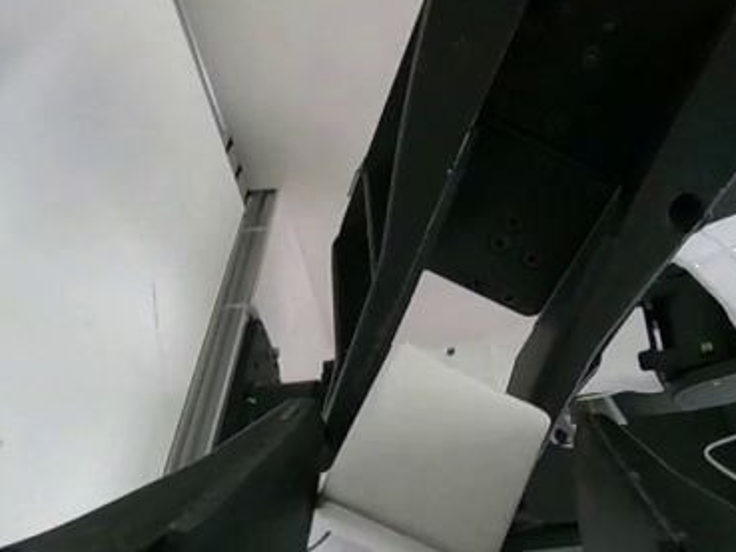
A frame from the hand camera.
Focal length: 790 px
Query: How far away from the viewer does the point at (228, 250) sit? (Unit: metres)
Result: It's roughly 0.70 m from the lens.
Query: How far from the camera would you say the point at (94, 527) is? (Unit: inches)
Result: Approximately 3 in.
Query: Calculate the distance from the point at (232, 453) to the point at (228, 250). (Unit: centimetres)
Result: Approximately 59 cm.
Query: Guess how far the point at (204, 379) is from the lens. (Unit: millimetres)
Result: Maybe 596 mm.
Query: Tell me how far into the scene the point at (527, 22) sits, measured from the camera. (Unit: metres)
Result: It's about 0.18 m away.
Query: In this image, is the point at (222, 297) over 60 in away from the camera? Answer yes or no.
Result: no
